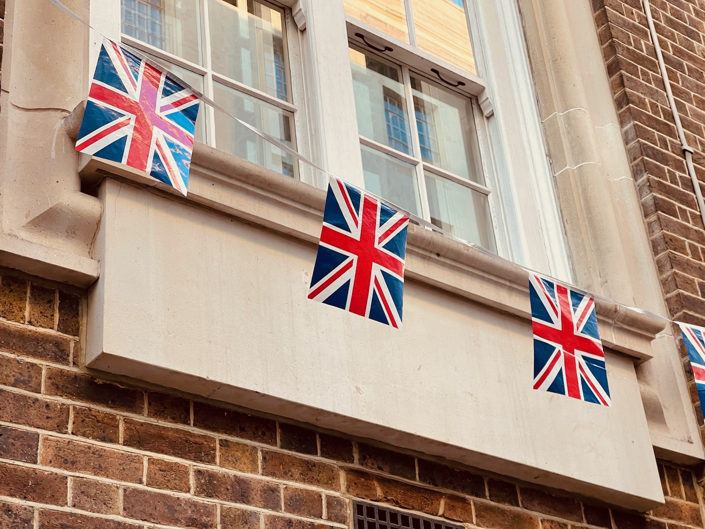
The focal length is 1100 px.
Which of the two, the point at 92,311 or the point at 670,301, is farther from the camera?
the point at 670,301

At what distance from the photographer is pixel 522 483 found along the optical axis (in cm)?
426

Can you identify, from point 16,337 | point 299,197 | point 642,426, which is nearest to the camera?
point 16,337

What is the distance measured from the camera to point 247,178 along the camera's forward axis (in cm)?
373

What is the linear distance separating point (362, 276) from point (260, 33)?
1.73m

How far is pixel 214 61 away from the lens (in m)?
4.50

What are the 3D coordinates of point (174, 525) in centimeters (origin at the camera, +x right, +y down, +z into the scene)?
(-52, 76, 320)

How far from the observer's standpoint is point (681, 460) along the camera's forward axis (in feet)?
16.0

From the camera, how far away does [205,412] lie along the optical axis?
11.4 ft

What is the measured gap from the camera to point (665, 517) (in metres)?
4.69

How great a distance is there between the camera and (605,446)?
14.6 feet

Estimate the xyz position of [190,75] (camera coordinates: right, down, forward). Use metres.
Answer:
(-0.64, -0.75, 4.37)

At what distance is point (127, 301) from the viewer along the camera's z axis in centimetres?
329

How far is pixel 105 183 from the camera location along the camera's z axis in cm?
345

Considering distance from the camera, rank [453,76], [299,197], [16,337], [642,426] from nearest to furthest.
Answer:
[16,337]
[299,197]
[642,426]
[453,76]

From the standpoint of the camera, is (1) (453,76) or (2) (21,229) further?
(1) (453,76)

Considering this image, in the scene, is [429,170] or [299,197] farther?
[429,170]

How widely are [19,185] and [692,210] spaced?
11.9 feet

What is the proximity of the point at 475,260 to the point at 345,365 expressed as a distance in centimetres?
89

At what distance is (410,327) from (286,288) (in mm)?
547

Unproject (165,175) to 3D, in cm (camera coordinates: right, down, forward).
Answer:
(-53, -25, 313)

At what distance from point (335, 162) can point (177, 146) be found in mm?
1323

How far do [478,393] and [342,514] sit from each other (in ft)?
2.53
